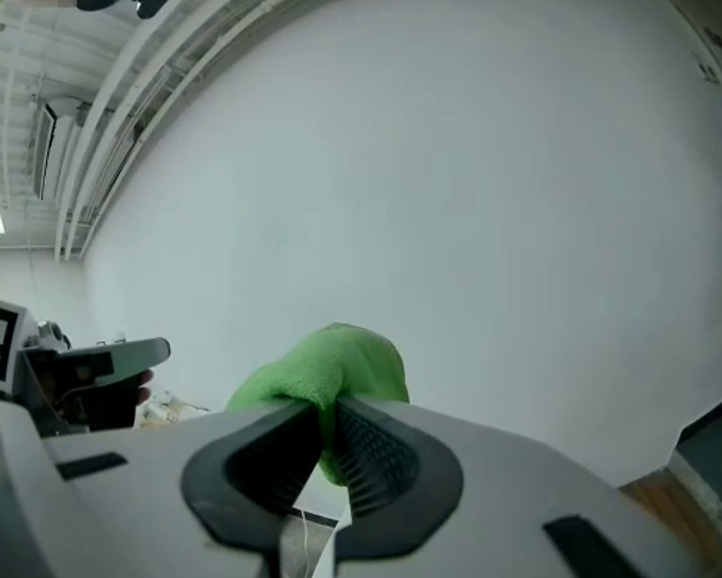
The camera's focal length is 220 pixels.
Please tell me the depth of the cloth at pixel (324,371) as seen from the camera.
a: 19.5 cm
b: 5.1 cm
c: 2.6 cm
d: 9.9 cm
d
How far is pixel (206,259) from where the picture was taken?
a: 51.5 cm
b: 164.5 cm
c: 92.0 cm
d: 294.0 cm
c
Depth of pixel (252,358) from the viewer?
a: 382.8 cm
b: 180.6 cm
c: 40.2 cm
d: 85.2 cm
d
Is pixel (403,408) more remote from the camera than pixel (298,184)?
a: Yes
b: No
b
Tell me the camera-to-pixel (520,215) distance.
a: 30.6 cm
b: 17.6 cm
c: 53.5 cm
c
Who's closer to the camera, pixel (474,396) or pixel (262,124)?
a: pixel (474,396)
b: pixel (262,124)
a
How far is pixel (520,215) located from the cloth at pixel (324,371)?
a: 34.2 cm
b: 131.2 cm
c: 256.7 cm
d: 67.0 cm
d
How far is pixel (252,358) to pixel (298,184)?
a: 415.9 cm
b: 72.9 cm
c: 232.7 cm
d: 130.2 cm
b
